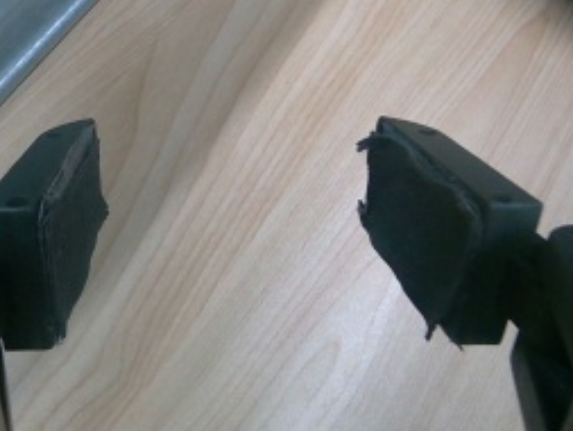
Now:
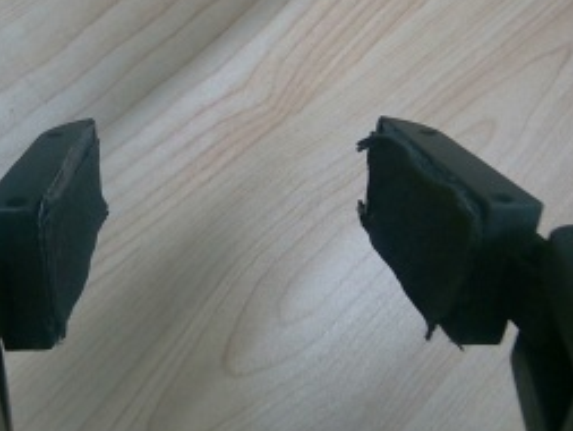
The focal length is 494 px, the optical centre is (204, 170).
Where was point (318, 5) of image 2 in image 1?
[155, 262]
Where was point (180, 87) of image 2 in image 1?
[34, 385]
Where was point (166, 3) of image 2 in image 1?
hidden
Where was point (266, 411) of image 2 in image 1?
out of view
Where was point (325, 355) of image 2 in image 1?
out of view
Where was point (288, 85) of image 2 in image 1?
[137, 355]
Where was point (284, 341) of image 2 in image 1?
out of view
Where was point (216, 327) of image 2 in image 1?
out of view
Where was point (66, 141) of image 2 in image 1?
on the gripper
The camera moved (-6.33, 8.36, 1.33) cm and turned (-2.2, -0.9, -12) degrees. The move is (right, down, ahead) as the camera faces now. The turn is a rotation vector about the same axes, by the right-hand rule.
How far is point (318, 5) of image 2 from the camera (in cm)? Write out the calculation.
Match in image 1: (155, 262)
Lens distortion: small
Without the rotation = (155, 262) rotated by (2.2, 0.9, 12) degrees = (147, 231)
Disparity in y = 231 − 5 = 226 px
Pixels from centre = 231 − 170 = 61 px
Depth = (focal length × move down − pixels from centre × move ahead) ÷ disparity = (494 × 8.36 − 61 × 1.33) ÷ 226 = (4129.84 − 81.13) ÷ 226 = 4048.71 ÷ 226 = 17.9 cm
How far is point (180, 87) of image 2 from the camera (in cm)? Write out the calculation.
Match in image 1: (34, 385)
Lens distortion: small
Without the rotation = (34, 385) rotated by (2.2, 0.9, 12) degrees = (7, 324)
Disparity in y = 324 − 87 = 237 px
Pixels from centre = 324 − 170 = 154 px
Depth = (focal length × move down − pixels from centre × move ahead) ÷ disparity = (494 × 8.36 − 154 × 1.33) ÷ 237 = (4129.84 − 204.82) ÷ 237 = 3925.02 ÷ 237 = 16.6 cm
